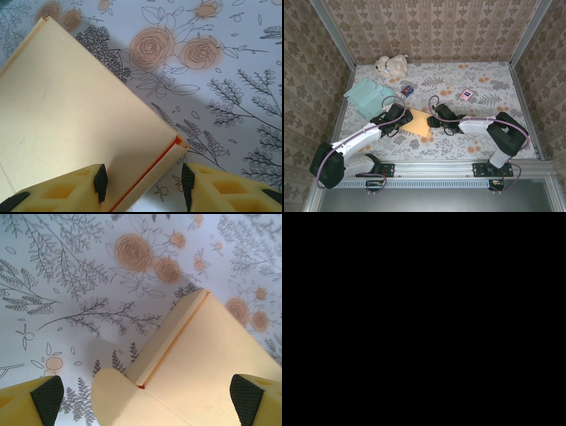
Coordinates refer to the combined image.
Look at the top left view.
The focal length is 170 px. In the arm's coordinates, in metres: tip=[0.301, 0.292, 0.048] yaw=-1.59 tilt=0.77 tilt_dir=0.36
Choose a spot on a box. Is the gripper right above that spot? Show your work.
Box: pixel (75, 101)
Where the gripper would land: (144, 171)
Gap right in the image ≈ -0.045 m
Gap up in the image ≈ 0.043 m
Image right, in the arm's axes = (cos(yaw), sin(yaw)) = (cos(-1.59), sin(-1.59)) = (-0.019, -1.000)
Image up, in the arm's axes = (-sin(yaw), cos(yaw)) = (1.000, -0.019)
Move = gap right × image right + gap up × image up = -0.045 × (-0.019, -1.000) + 0.043 × (1.000, -0.019) = (0.044, 0.044) m
Goal = tip + move = (0.301, 0.292) + (0.044, 0.044) = (0.345, 0.336) m
Distance to move = √(0.044² + 0.044²) = 0.062 m
Lined up (within 0.02 m)? 0.062 ≥ 0.02, so no
